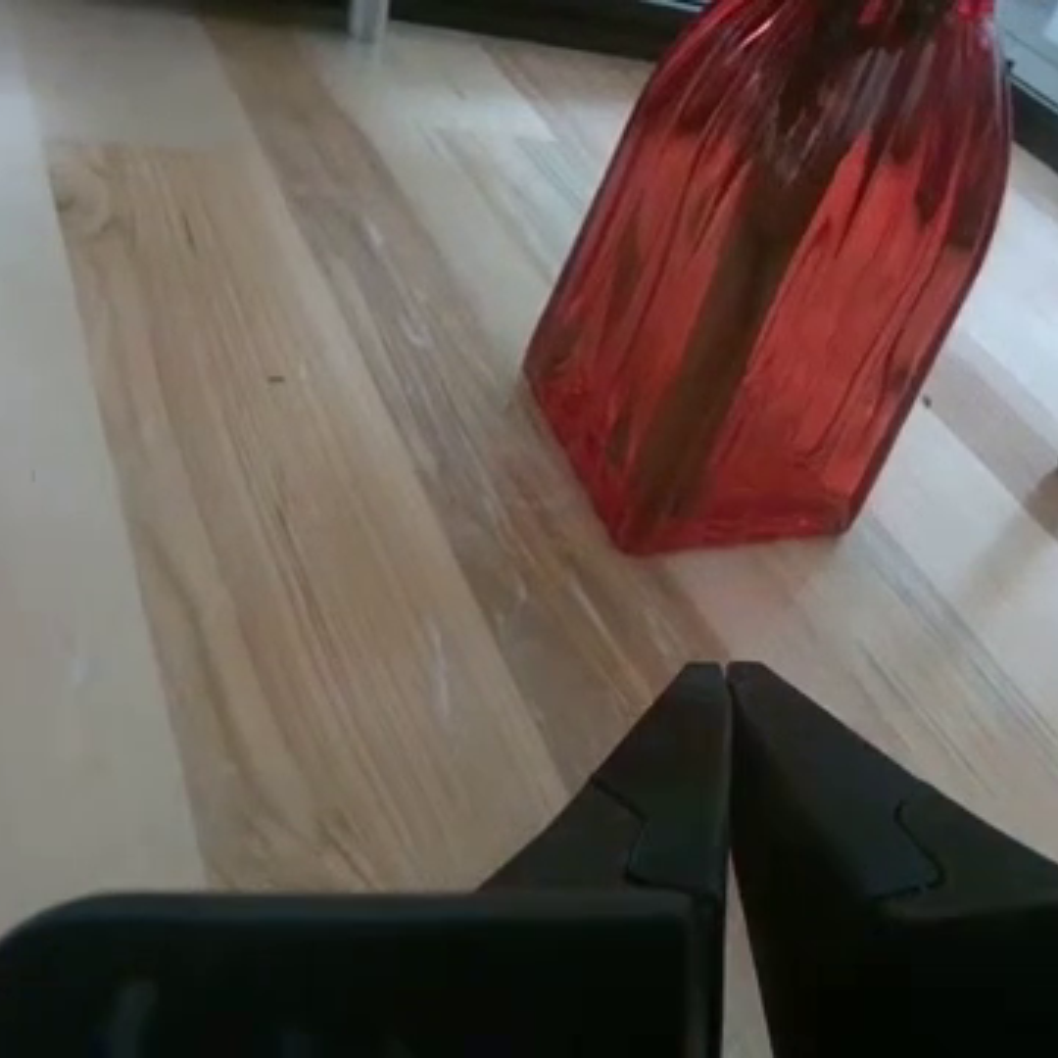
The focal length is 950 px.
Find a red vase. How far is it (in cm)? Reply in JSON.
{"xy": [783, 245], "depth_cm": 13.0}
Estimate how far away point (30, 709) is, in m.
0.108
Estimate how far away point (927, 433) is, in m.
0.221
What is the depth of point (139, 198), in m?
0.184
